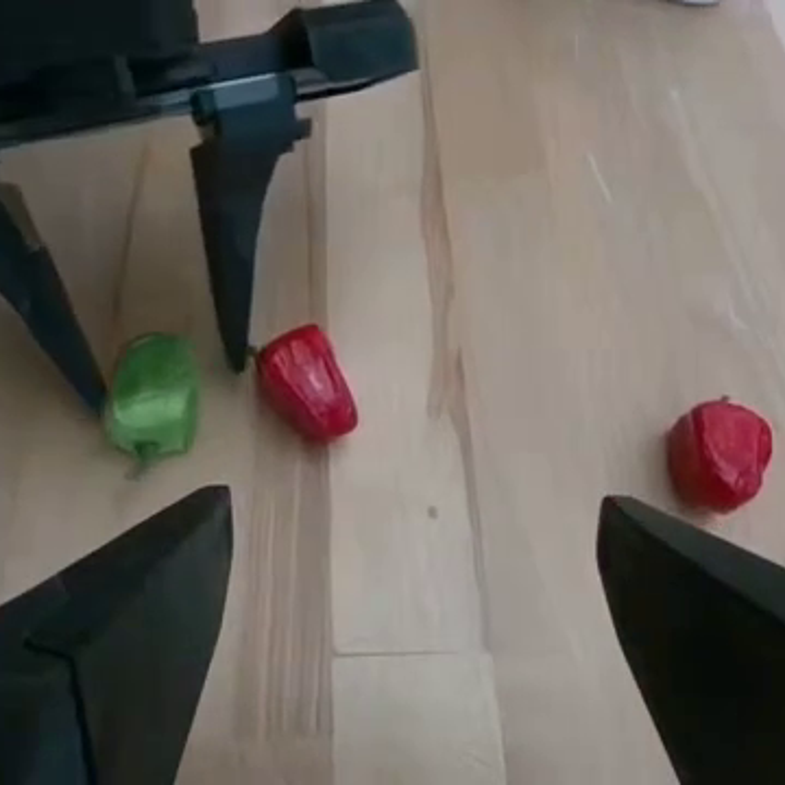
- To push the green pepper at pixel (151, 406) toward the red pepper at pixel (302, 382), should I put my hand on the right or left side of the green pepper at pixel (151, 406), as seen from the camera?
= left
- Which side of the green pepper at pixel (151, 406), right or left from the camera's view, is farther from the red pepper at pixel (302, 382) for a hand to reach in?
= left
